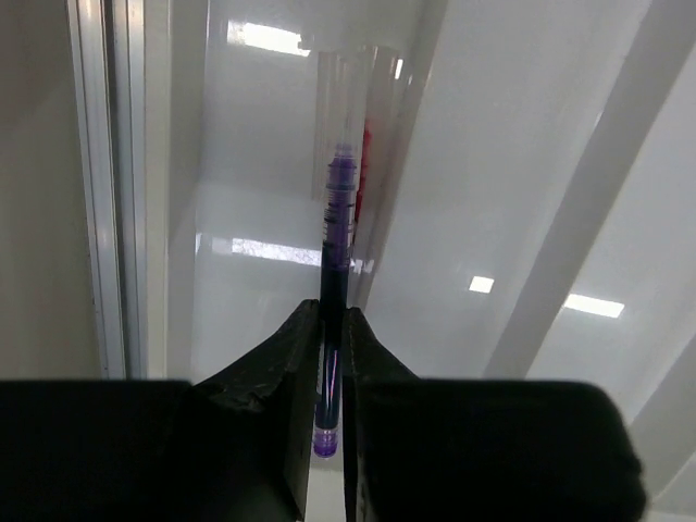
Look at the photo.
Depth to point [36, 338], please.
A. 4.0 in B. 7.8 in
B. 7.8 in
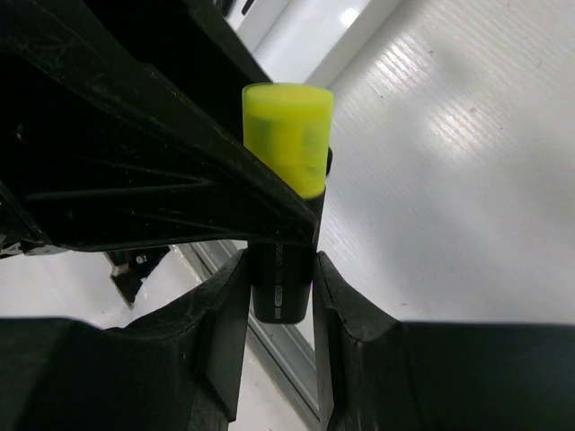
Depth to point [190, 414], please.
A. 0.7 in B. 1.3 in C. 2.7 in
C. 2.7 in
